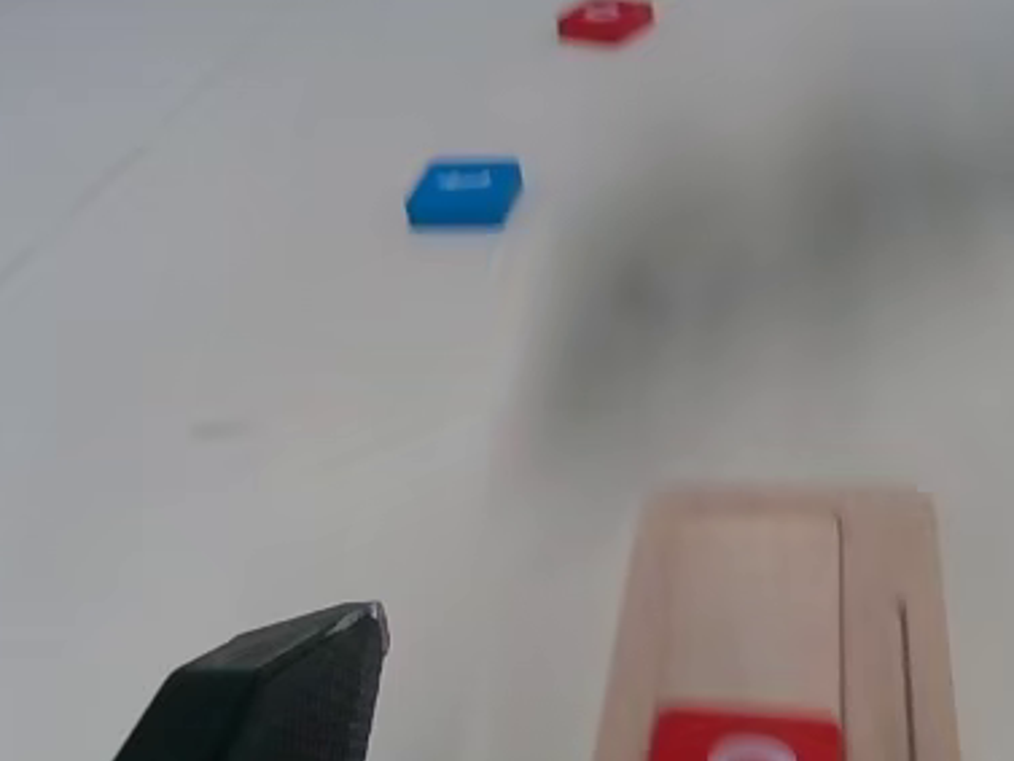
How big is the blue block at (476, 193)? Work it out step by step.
Actual size ≈ 3.4 cm
Opposite edges: (410, 193), (517, 193)
Size in the image = 517 - 410 = 107 px
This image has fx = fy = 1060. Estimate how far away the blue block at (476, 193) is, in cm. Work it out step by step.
Depth = focal length · actual size / size in the image = 1060 · 3.4 / 107 = 33.7 cm
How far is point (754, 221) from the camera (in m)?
0.315
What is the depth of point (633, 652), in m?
0.193
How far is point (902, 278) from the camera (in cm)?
28.7
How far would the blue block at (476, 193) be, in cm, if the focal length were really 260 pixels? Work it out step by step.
Depth = focal length · actual size / size in the image = 260 · 3.4 / 107 = 8.3 cm
